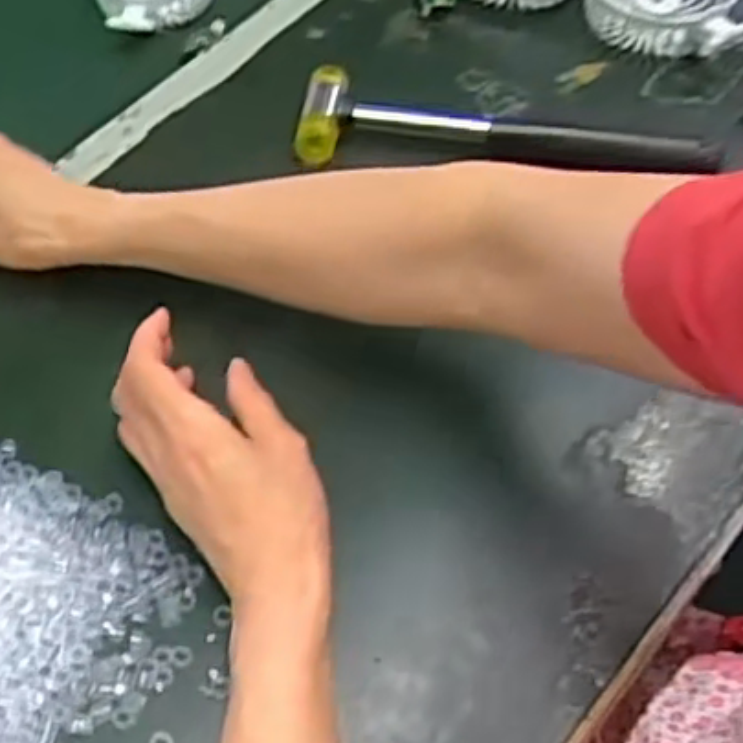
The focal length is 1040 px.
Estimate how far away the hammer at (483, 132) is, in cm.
61.1
